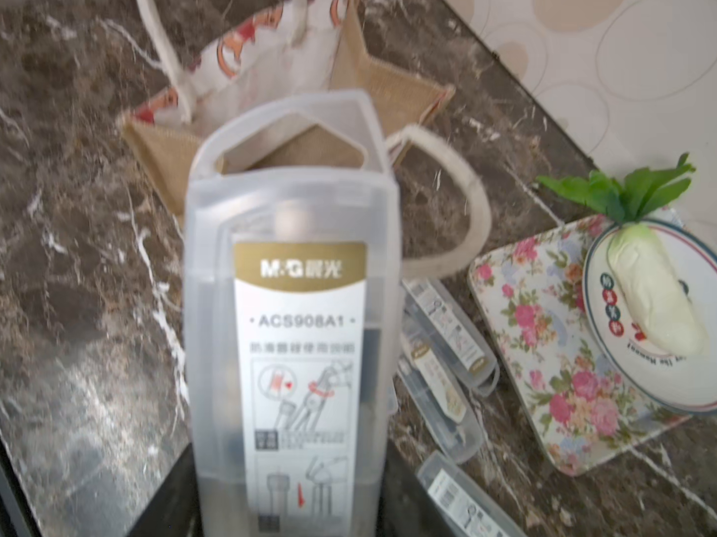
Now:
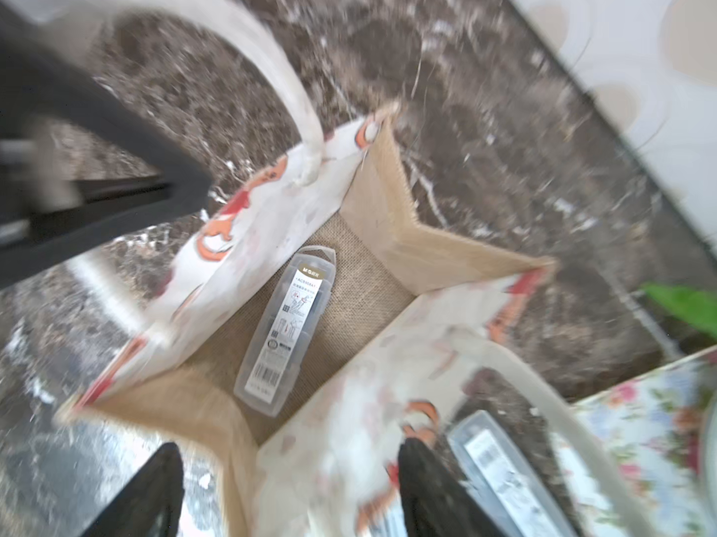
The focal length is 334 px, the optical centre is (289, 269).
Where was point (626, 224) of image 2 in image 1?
[523, 137]
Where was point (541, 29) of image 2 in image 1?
[455, 7]
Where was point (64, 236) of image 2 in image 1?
moved
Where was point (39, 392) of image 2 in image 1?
[53, 243]
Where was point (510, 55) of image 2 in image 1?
[432, 20]
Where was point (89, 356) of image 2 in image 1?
[96, 216]
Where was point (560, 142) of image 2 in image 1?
[471, 80]
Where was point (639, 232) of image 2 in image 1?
[534, 143]
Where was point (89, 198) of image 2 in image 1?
moved
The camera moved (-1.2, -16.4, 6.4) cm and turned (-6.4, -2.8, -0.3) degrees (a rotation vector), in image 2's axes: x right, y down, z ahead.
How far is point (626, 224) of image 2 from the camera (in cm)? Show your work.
Same point in image 1: (523, 137)
Lens distortion: small, but non-square pixels can throw off triangulation
Depth by eye ≈ 33.7 cm
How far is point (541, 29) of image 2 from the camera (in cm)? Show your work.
Same point in image 1: (455, 7)
Lens distortion: small, but non-square pixels can throw off triangulation
Depth by eye ≈ 39.0 cm
